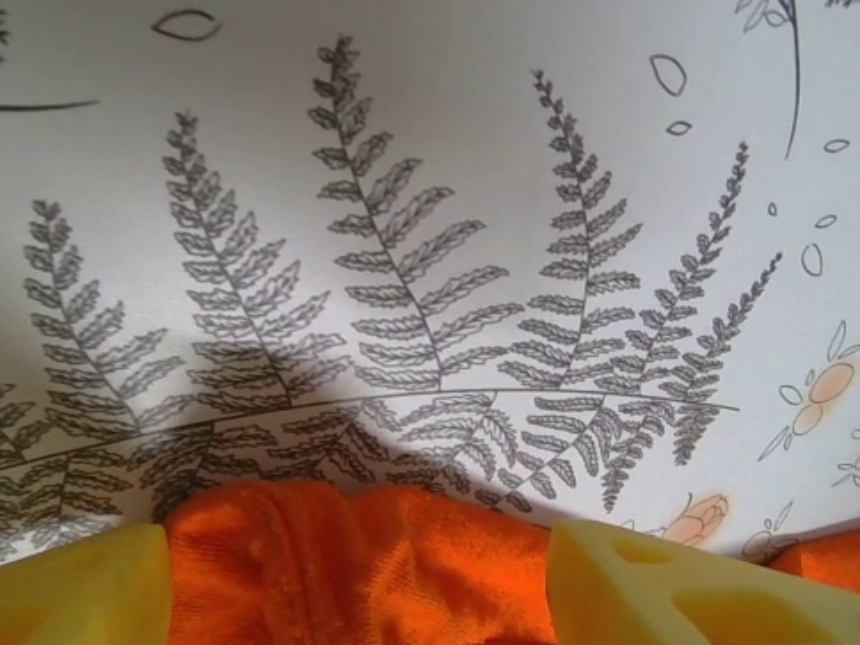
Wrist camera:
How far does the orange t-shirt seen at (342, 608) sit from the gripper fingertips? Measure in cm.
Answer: Approximately 2 centimeters.
